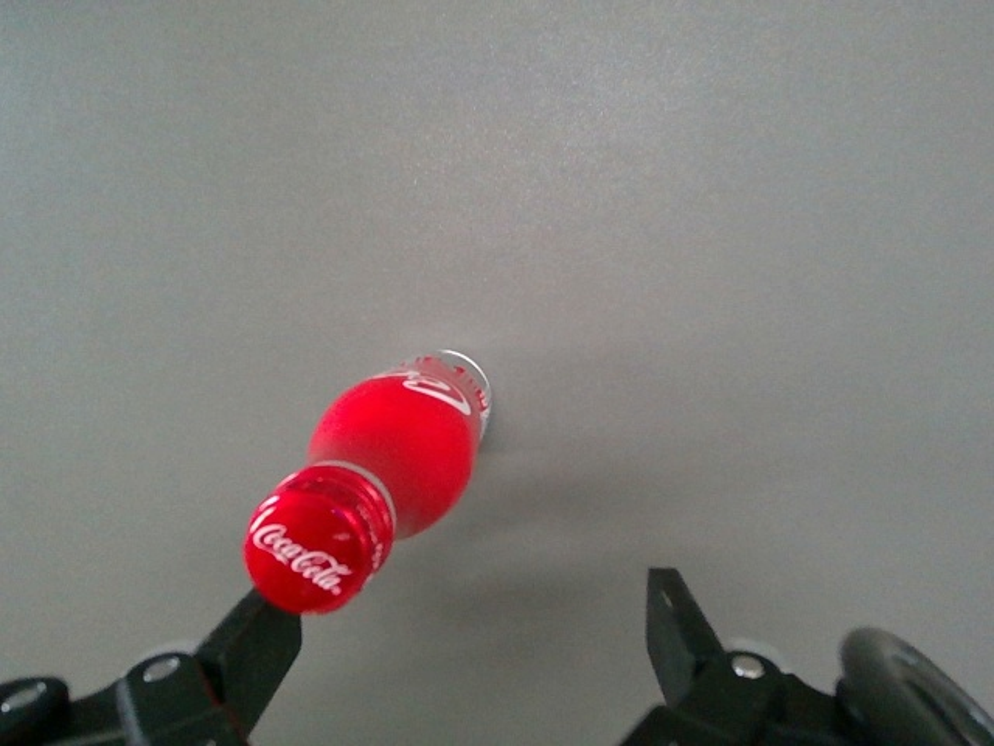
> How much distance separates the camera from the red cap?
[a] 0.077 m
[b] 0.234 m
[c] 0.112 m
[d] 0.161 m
c
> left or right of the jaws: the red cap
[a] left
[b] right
a
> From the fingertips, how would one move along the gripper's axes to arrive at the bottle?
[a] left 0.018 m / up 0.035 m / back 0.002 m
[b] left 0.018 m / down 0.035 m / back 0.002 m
a
